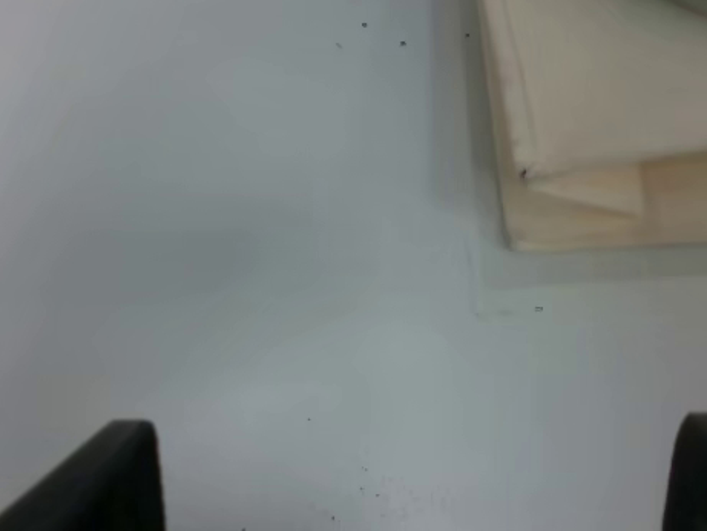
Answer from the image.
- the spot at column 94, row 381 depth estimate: 0.37 meters
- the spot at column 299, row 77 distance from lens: 0.45 meters
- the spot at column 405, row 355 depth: 0.37 meters
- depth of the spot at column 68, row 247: 0.40 meters
